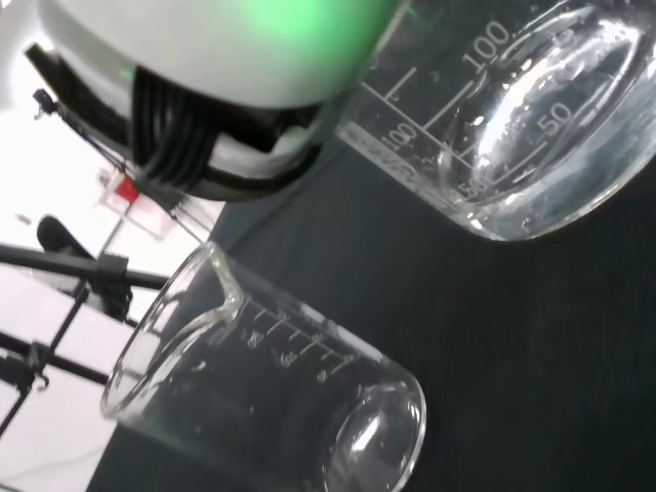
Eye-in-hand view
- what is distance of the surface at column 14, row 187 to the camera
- 137.6 inches
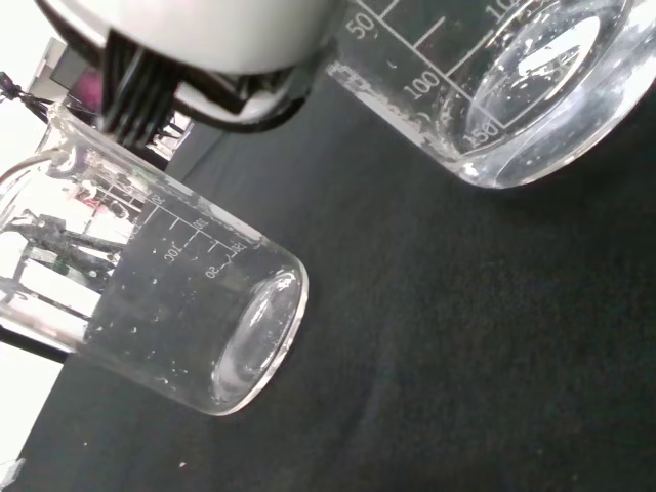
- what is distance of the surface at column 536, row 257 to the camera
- 5.1 inches
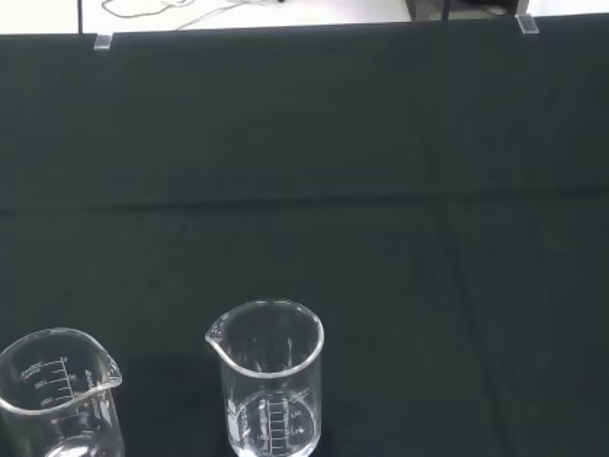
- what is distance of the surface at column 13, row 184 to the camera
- 32.6 inches
